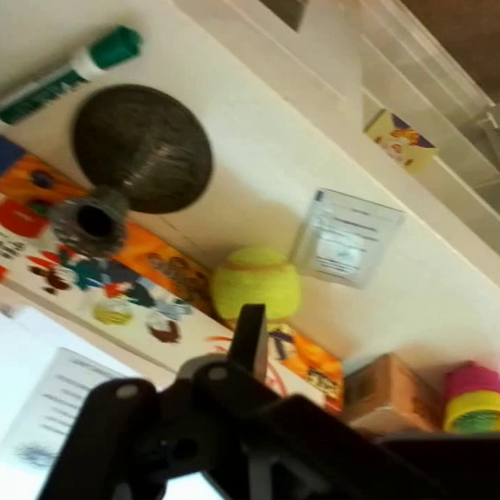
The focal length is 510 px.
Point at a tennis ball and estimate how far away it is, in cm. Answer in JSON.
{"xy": [255, 278], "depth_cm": 33.8}
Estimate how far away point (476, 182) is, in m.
1.093
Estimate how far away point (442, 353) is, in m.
0.438
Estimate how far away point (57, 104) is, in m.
0.322
